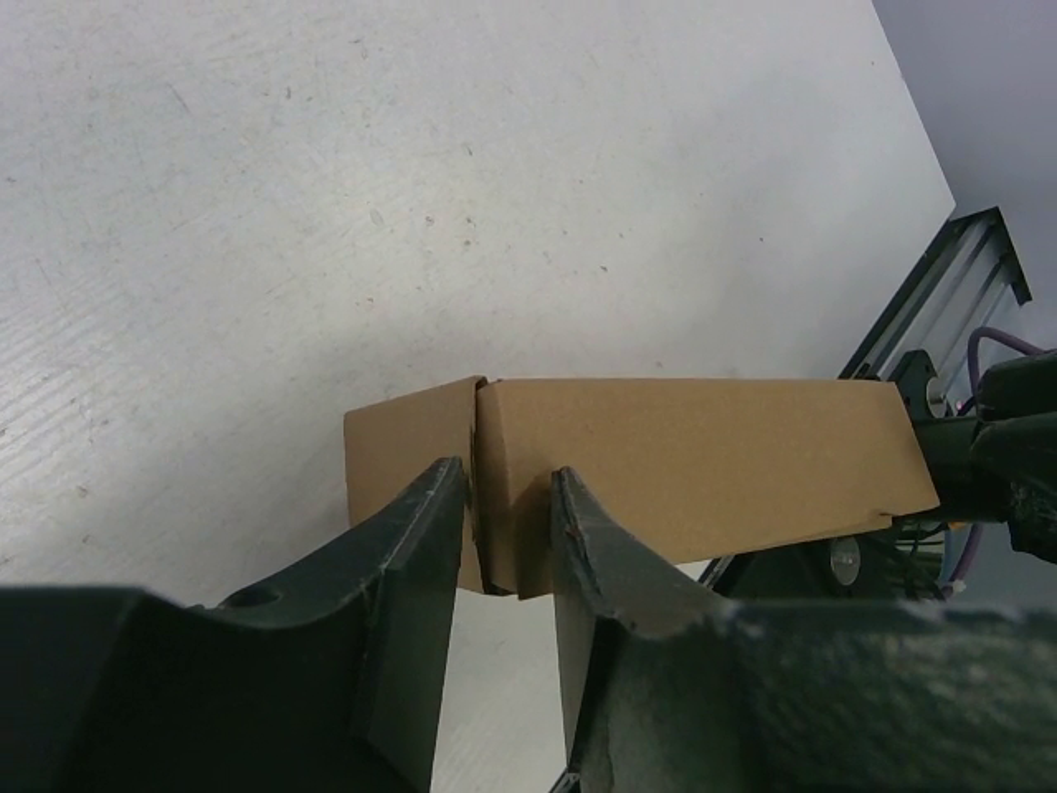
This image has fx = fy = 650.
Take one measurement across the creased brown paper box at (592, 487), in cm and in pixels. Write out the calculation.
True size ~ 20.7 cm
Edges: (346, 485), (933, 491)
Size in the image = sqrt((933 - 346)**2 + (491 - 485)**2) = 587 px
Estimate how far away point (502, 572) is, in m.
0.144
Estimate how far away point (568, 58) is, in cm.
30.1
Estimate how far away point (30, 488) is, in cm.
17.3
